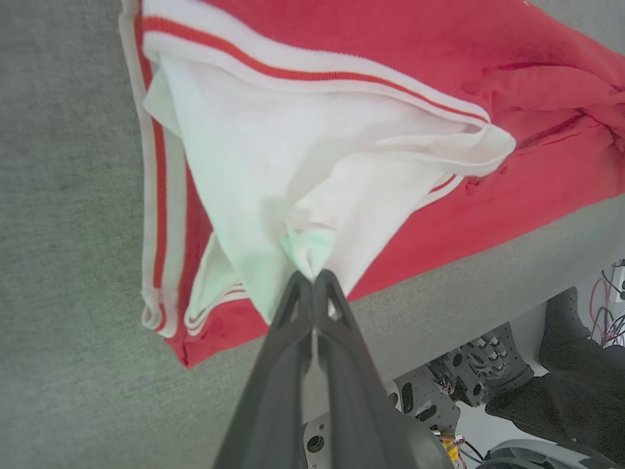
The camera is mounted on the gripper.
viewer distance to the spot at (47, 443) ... 14.0cm
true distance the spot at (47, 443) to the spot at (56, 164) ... 12.3cm
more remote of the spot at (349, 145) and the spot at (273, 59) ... the spot at (349, 145)
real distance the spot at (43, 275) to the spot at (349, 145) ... 13.7cm
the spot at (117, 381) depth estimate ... 14.6cm
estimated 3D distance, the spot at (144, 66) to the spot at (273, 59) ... 4.9cm
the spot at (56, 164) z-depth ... 11.8cm
